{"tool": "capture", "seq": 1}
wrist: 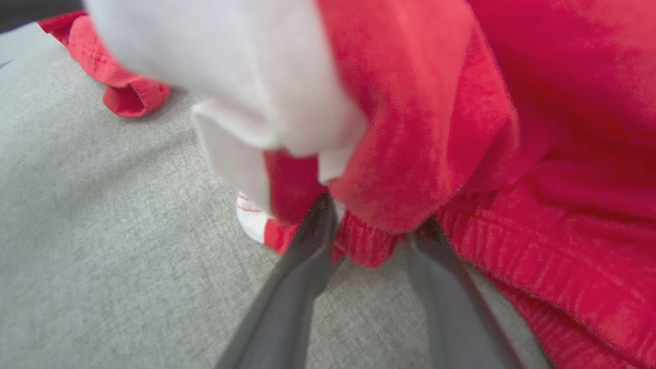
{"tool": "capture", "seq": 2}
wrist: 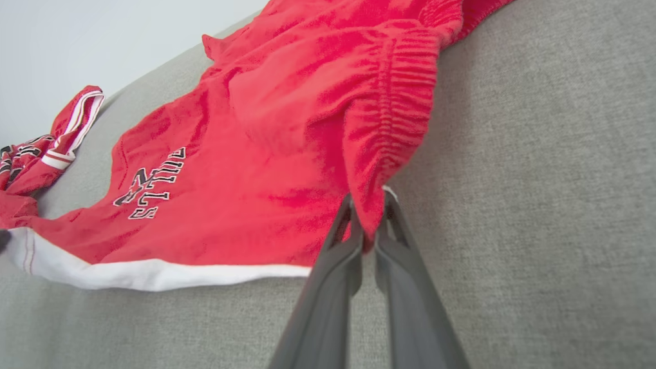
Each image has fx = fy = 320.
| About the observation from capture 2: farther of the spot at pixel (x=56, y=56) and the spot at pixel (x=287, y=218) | spot at pixel (x=56, y=56) |
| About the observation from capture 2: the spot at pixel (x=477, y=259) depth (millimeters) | 107 |
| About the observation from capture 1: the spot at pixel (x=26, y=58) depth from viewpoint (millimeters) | 228 |
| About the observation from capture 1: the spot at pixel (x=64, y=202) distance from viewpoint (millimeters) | 141 |
